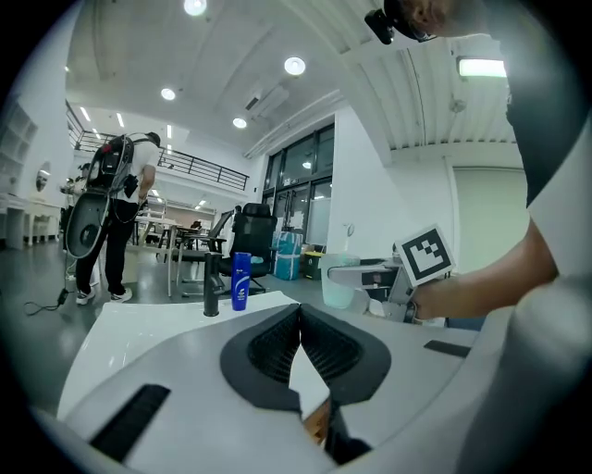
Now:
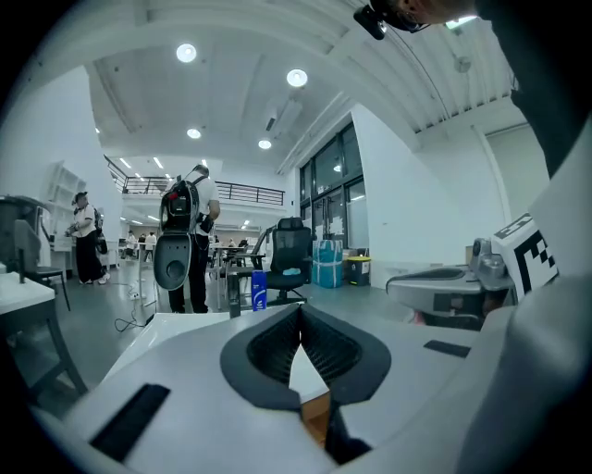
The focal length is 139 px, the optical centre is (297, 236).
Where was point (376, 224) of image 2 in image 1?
[336, 224]
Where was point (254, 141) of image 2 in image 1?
[230, 117]
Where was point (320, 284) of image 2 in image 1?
[276, 275]
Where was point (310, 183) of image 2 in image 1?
[277, 174]
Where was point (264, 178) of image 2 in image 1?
[229, 158]
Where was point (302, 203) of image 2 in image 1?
[266, 192]
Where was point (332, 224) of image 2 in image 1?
[293, 218]
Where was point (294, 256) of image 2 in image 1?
[257, 245]
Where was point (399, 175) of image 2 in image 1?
[365, 183]
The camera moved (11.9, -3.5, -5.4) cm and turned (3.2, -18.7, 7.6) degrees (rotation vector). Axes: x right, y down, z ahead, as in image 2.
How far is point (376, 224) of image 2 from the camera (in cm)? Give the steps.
Match in image 1: (336, 224)
Lens distortion: too large to triangulate
Depth by eye ≈ 252.8 cm
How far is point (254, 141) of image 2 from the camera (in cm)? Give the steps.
Match in image 1: (230, 117)
Lens distortion: too large to triangulate
Depth by eye ≈ 511.3 cm
